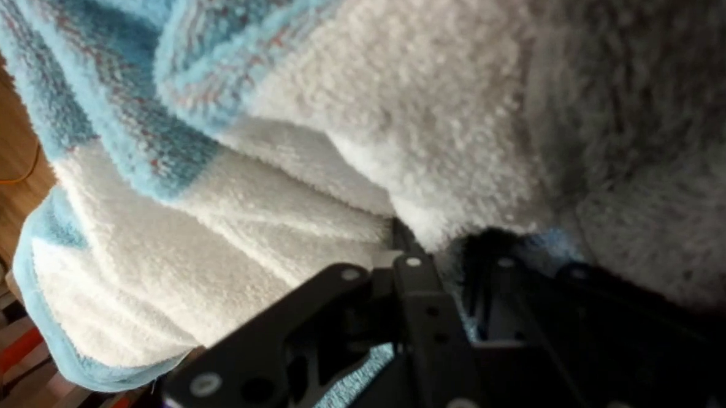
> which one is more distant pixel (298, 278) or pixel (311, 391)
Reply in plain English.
It would be pixel (298, 278).
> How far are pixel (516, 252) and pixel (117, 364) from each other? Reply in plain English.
Approximately 280 mm.
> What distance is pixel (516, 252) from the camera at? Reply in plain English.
133 mm.
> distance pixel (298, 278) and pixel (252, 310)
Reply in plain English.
Looks like 33 mm.
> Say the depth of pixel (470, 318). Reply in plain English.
I'd say 148 mm.
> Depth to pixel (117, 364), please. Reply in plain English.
Maybe 297 mm.
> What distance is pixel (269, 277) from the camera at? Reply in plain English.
Pixel (269, 277) sits about 175 mm away.
